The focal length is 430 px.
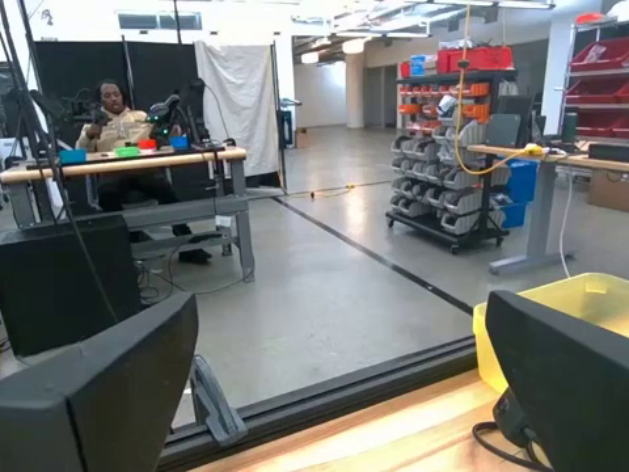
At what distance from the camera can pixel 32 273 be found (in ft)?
6.222

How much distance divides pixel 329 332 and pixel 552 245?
1787 millimetres

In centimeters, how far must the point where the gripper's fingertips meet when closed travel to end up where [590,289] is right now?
45.0

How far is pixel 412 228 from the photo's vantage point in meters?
3.648

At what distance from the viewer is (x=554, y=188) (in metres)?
2.697

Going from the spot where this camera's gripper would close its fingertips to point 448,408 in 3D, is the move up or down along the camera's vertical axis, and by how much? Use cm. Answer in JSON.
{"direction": "down", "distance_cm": 12.5}

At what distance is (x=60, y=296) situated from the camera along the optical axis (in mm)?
1978

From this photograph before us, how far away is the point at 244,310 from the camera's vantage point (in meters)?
2.392

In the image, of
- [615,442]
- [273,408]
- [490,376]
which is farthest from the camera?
[490,376]

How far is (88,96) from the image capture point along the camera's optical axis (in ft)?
9.193

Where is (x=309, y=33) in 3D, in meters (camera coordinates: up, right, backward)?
(2.261, -0.054, -4.743)

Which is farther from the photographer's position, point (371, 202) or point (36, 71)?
point (371, 202)

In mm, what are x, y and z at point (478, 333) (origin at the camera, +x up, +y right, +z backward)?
(-88, 148, -383)

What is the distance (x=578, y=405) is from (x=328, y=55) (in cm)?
530.3

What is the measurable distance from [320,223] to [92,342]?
12.456ft

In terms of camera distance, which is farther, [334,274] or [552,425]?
[334,274]

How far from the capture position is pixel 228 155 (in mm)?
2433

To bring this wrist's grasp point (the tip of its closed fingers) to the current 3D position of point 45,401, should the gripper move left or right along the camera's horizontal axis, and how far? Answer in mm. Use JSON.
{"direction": "left", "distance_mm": 44}

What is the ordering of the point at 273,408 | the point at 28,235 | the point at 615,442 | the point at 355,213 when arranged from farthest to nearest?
the point at 355,213 → the point at 28,235 → the point at 273,408 → the point at 615,442

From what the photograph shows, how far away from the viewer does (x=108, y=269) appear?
2.055 meters

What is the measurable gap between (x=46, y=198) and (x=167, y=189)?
733 mm

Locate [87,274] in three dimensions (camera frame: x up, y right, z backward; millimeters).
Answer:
(-186, -1093, -2010)

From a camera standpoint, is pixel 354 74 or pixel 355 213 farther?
pixel 354 74

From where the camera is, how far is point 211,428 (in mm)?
314

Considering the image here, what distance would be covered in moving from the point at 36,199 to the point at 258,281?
1319mm

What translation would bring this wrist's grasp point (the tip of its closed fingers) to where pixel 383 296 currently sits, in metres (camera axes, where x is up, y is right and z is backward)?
(-0.334, 0.389, -2.359)

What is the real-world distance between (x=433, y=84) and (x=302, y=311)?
1.998 meters
